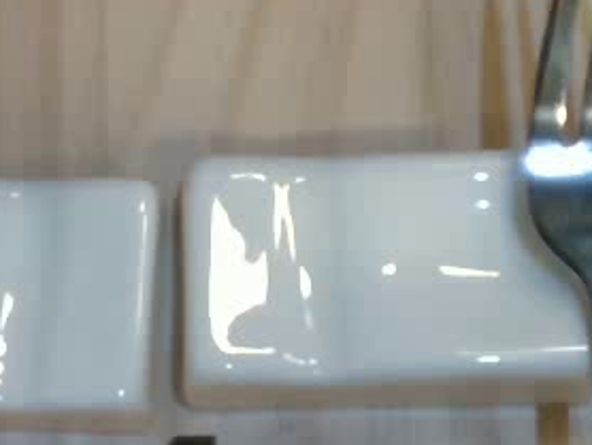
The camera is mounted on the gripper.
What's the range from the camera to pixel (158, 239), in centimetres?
22.5 centimetres
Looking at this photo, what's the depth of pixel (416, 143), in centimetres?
24.5 centimetres
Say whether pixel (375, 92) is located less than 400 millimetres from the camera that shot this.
yep
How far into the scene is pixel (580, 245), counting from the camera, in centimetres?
21.7 centimetres
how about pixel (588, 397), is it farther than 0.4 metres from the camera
nope
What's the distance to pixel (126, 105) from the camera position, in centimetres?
24.6 centimetres
